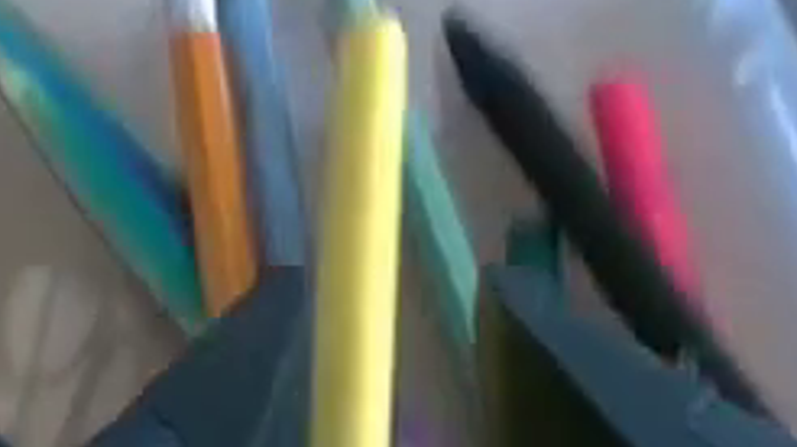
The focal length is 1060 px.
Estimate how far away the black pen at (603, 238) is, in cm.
16.0
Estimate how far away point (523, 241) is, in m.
0.157
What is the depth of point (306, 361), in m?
0.092
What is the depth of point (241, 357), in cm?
8.1
